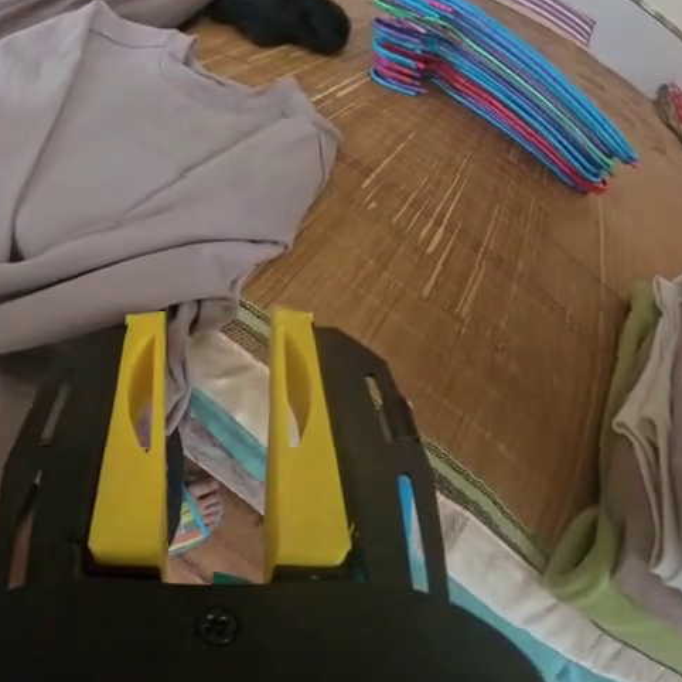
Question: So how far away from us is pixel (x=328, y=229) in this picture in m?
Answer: 0.517m

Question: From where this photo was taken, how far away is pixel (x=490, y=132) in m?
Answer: 0.853m

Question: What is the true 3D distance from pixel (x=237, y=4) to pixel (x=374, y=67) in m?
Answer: 0.380m

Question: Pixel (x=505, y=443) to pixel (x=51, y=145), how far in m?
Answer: 0.700m

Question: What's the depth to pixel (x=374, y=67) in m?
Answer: 0.800m

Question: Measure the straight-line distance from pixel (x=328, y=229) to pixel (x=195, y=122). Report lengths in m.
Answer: 0.257m

